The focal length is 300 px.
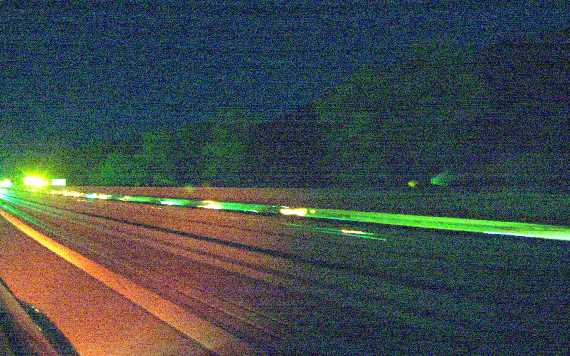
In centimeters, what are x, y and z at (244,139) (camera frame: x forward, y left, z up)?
(5644, 688, 699)

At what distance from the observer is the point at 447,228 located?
206cm

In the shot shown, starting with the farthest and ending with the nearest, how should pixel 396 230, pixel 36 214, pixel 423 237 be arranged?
pixel 36 214 > pixel 396 230 > pixel 423 237

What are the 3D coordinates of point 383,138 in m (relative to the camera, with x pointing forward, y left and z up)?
(41.25, -14.30, 5.20)

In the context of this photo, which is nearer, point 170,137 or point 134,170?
point 170,137

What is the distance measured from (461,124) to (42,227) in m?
39.2

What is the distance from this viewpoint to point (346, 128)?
130 feet

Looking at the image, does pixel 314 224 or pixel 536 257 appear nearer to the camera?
pixel 536 257

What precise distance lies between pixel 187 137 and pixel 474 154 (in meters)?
59.1

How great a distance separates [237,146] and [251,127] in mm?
8032

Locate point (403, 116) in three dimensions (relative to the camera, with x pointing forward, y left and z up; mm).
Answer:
(33839, -14006, 6681)

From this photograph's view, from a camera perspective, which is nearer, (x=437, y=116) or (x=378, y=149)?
(x=437, y=116)

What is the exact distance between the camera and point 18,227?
10604 mm

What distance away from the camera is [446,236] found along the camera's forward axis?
6.58 feet

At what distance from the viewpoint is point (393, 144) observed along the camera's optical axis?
40529mm

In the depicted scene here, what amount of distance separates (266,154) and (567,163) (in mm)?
70063

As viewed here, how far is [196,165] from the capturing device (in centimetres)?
7113

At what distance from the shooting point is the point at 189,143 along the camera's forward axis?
232ft

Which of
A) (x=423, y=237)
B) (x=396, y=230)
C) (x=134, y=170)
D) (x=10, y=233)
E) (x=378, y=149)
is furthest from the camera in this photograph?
(x=134, y=170)

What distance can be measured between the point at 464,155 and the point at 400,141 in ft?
36.3

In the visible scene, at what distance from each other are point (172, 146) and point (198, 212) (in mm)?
65428

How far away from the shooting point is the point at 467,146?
37531mm

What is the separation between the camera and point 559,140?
210ft
